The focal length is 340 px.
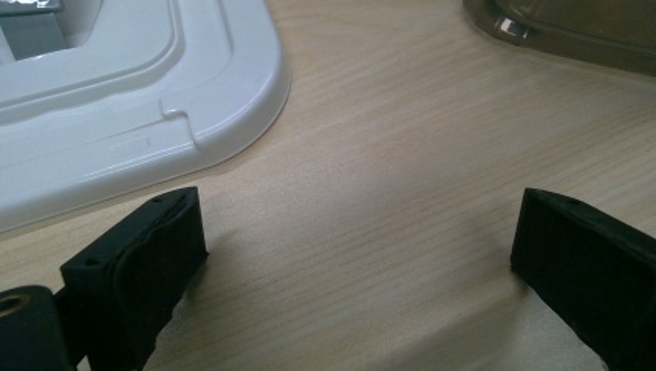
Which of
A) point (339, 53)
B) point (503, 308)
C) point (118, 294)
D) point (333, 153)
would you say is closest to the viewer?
point (118, 294)

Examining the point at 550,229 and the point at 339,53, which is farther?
the point at 339,53

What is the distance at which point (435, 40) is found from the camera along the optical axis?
0.14 metres

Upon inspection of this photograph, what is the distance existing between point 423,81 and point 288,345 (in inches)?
4.12

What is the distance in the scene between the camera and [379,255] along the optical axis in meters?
0.10

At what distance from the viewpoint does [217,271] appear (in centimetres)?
9.9

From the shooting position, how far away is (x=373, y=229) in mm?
105

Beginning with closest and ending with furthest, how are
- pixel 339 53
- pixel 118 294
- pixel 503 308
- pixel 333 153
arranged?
pixel 118 294 → pixel 503 308 → pixel 333 153 → pixel 339 53

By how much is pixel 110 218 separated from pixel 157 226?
0.05 m

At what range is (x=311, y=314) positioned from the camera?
0.09 metres

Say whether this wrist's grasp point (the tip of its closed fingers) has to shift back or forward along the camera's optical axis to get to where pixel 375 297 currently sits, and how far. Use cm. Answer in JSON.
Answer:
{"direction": "back", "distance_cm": 1.8}

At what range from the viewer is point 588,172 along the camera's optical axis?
0.11 metres

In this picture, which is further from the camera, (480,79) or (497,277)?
(480,79)

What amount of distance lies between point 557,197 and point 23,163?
15.2 cm

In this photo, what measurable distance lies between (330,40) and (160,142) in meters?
0.08

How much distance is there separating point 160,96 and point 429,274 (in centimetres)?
10.7

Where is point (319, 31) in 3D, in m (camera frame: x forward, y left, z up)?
(0.143, 0.004, 0.066)

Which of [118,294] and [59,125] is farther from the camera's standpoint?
[59,125]

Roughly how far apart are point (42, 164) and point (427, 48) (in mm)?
144

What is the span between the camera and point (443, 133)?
120 mm

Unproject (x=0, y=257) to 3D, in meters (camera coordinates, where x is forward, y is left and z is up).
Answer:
(0.101, 0.099, -0.022)

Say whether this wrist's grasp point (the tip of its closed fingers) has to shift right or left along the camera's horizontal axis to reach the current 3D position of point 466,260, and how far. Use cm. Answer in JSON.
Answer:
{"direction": "right", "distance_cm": 3.2}

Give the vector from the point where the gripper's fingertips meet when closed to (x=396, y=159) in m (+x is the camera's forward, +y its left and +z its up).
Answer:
(0.002, -0.014, 0.016)

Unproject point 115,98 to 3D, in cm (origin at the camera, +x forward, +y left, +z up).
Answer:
(11.7, 7.5, 3.1)

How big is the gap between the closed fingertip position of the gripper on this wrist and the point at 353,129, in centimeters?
2.9

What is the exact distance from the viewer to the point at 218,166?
0.375 ft

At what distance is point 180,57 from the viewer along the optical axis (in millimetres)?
125
